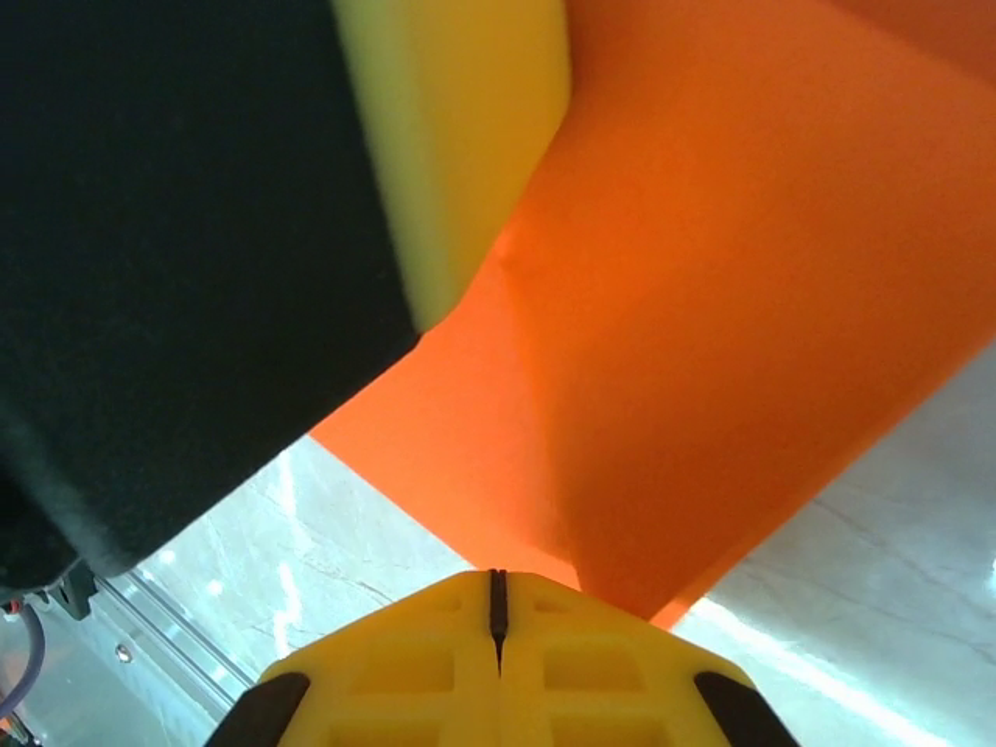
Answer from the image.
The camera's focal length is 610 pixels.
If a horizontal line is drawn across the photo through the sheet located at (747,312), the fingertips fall below it.
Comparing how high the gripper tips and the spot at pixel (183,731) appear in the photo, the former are higher.
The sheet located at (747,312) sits 2.2 in from the gripper's fingertips.
